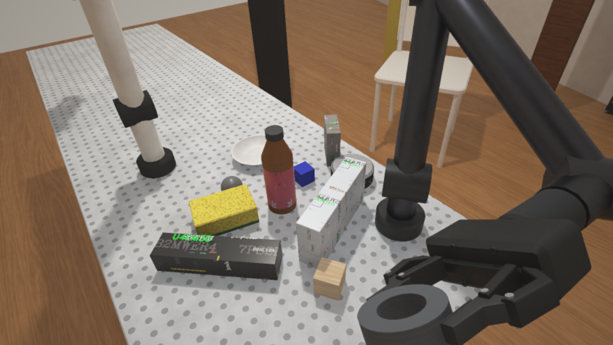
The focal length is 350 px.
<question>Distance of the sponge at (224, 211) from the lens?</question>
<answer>59.1 centimetres</answer>
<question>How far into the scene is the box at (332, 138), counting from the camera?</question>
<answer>69.5 centimetres</answer>
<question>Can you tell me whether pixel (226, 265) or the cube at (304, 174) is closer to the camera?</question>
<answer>pixel (226, 265)</answer>
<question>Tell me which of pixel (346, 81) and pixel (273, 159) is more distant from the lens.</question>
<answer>pixel (346, 81)</answer>
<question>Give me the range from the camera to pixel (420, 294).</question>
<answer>22.5 centimetres</answer>
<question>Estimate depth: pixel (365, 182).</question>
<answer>66.4 centimetres</answer>
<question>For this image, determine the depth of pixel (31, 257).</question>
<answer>152.1 centimetres</answer>
